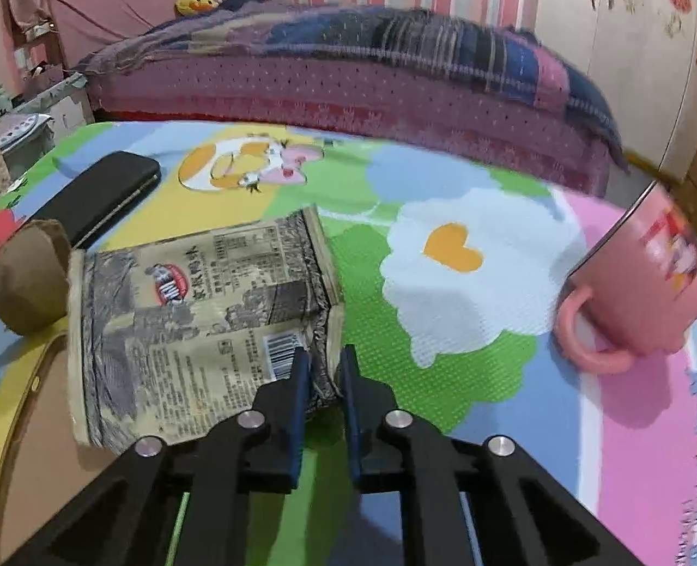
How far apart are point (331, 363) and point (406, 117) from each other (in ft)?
2.750

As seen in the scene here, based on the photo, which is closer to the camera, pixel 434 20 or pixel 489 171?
pixel 489 171

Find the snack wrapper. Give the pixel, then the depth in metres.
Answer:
(189, 324), 0.118 metres

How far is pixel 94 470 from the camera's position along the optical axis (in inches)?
3.53

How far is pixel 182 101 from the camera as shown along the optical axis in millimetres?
958

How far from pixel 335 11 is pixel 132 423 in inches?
55.75

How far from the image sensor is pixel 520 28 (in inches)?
66.40

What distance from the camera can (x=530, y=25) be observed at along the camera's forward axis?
4.940 ft

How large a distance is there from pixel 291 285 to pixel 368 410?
0.208 ft

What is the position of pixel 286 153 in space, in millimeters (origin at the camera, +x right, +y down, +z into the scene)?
(-44, -93, 226)

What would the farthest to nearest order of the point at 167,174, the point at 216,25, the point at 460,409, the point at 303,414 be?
the point at 216,25 → the point at 167,174 → the point at 460,409 → the point at 303,414

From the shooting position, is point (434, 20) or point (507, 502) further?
point (434, 20)

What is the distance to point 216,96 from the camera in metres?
0.914

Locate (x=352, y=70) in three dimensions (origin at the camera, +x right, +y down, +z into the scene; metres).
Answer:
(0.020, -0.555, 0.755)

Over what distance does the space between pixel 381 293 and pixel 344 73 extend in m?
0.826

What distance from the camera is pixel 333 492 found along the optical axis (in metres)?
0.102

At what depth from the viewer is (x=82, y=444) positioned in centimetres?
9.5

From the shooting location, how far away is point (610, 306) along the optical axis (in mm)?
127
